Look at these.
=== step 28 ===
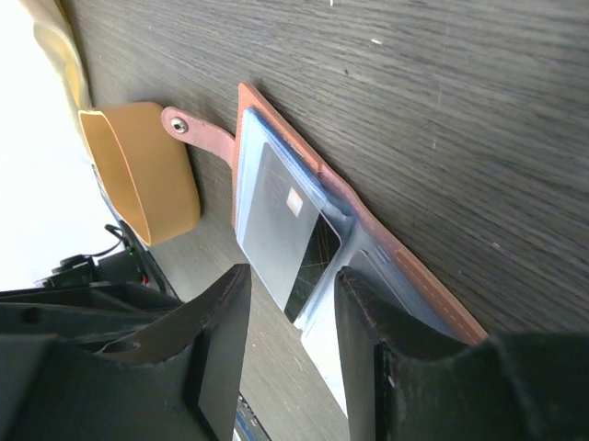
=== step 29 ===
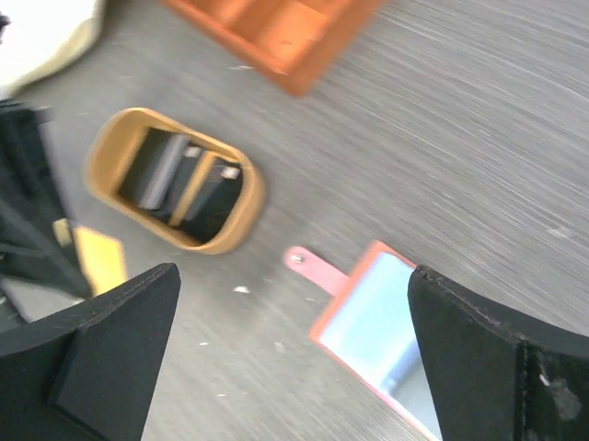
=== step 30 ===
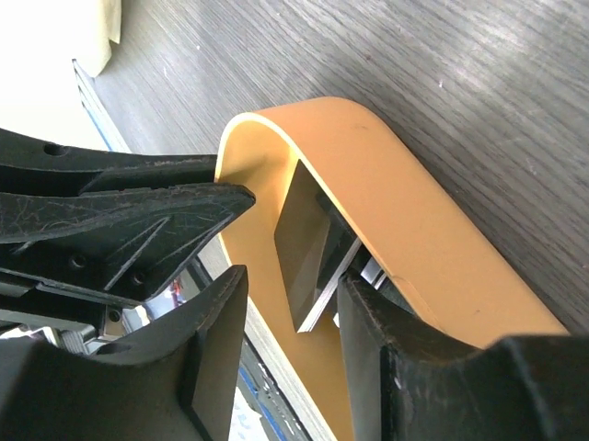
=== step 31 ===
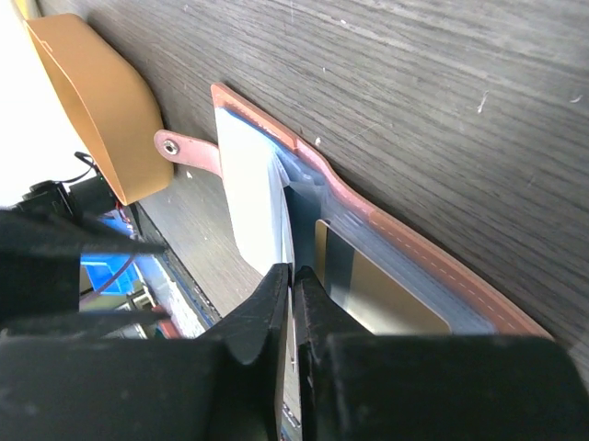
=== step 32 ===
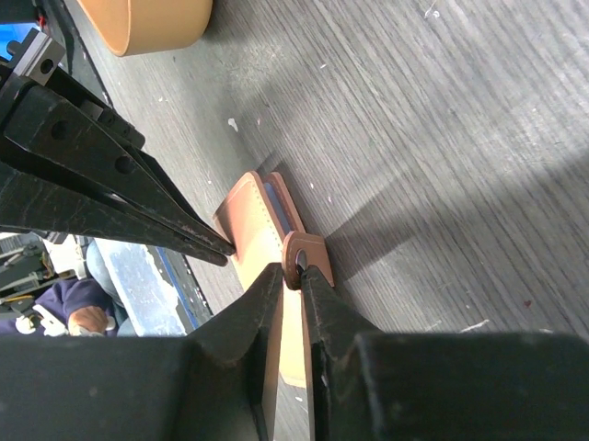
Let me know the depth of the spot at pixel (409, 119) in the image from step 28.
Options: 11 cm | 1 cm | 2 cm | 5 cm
11 cm
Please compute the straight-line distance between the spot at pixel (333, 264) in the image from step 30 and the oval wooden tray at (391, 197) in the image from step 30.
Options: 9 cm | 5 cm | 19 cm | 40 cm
5 cm
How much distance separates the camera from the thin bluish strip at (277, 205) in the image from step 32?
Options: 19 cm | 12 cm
19 cm
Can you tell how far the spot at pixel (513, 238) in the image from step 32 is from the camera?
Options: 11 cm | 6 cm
11 cm
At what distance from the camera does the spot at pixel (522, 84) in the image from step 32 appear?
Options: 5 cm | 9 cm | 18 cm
9 cm
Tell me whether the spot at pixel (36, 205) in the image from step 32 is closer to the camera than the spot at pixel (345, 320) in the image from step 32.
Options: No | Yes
No
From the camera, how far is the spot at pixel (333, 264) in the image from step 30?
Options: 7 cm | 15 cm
15 cm
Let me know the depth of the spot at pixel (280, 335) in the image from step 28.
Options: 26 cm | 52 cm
26 cm
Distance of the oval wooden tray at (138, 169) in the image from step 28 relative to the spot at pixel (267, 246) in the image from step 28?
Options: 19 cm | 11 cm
11 cm
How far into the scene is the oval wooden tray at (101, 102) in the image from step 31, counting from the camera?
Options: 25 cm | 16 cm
25 cm
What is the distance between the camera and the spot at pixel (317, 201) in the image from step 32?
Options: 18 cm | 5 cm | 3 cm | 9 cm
18 cm
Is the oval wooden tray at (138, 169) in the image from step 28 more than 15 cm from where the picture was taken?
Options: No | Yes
Yes
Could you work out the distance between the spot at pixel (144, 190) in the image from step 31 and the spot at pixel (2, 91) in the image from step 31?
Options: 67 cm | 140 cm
67 cm
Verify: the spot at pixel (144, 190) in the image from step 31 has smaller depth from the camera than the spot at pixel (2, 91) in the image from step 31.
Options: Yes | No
Yes
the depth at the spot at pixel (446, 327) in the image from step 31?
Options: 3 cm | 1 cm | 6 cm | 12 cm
12 cm
